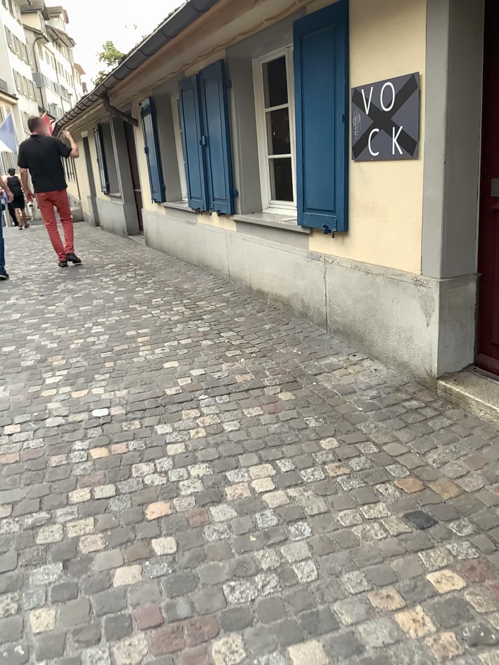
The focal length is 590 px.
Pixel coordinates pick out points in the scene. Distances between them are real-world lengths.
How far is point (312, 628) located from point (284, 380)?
1687mm

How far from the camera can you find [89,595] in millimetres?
1860

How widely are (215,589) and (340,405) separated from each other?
1.32 m

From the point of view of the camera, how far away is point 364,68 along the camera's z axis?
311cm

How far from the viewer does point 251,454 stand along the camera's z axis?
2.59 meters

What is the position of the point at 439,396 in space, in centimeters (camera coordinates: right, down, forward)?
(94, 32, 291)

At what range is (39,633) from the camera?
172 cm

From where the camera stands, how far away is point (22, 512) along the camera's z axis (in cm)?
227

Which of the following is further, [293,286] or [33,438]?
[293,286]

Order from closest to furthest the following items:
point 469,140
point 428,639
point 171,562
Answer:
point 428,639 < point 171,562 < point 469,140

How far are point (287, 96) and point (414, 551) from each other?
3.06 meters

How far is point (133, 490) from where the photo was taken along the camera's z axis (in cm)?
238

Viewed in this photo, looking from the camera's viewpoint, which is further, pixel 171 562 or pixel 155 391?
pixel 155 391

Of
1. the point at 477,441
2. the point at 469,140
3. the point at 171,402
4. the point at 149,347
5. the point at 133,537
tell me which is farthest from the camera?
the point at 149,347

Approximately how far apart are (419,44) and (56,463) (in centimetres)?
250

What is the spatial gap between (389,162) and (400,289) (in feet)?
2.17

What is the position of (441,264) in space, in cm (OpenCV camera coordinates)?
(93, -33, 285)

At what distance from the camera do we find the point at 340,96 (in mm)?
3365

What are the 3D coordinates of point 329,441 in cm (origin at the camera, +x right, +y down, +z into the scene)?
(36, 49, 266)

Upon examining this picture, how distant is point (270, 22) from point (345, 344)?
222cm

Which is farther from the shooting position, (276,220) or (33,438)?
(276,220)

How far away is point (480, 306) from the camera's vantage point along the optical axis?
2952mm

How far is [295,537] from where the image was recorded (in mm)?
2066
